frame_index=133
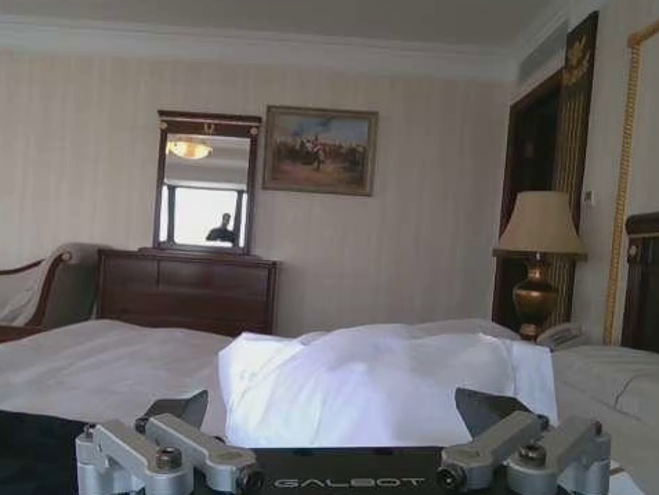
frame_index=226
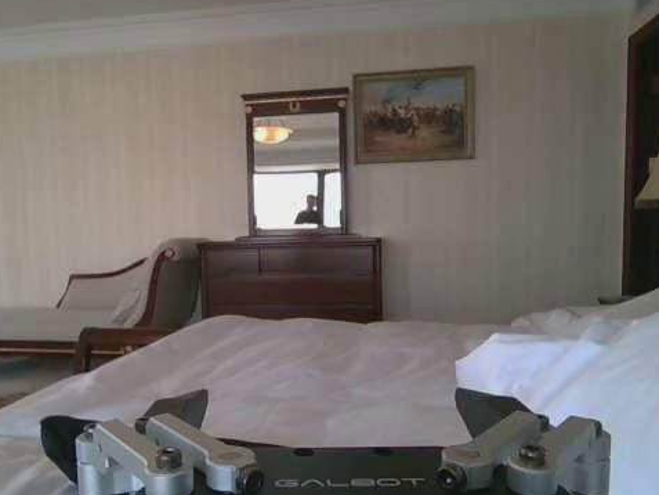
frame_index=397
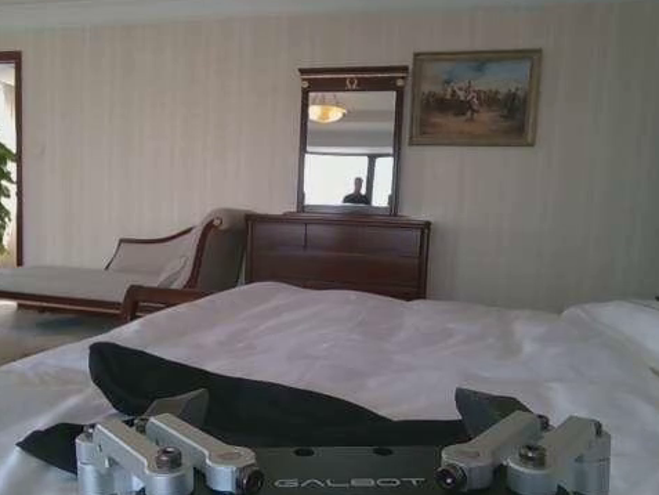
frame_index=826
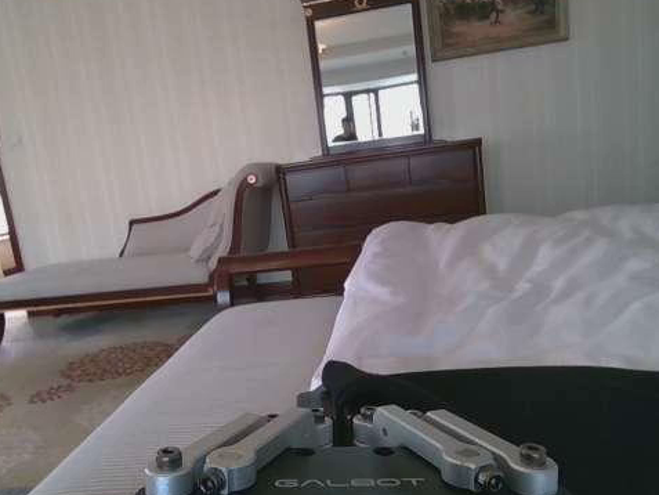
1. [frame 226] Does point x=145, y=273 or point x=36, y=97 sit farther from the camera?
point x=36, y=97
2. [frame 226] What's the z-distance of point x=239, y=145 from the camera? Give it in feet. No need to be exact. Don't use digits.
thirteen feet
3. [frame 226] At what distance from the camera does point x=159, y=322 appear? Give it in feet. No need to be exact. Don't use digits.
eleven feet
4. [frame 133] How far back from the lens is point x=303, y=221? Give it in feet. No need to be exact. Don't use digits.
thirteen feet
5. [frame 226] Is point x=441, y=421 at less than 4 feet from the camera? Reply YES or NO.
YES
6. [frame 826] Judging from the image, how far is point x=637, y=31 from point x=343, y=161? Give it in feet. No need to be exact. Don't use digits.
six feet
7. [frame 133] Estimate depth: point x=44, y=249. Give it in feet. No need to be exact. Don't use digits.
thirteen feet
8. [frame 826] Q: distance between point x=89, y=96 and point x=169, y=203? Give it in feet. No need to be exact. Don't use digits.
three feet
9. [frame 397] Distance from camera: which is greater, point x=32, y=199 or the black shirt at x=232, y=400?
point x=32, y=199
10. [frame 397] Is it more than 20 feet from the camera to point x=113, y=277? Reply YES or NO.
NO
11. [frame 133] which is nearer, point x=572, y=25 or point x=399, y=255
point x=572, y=25
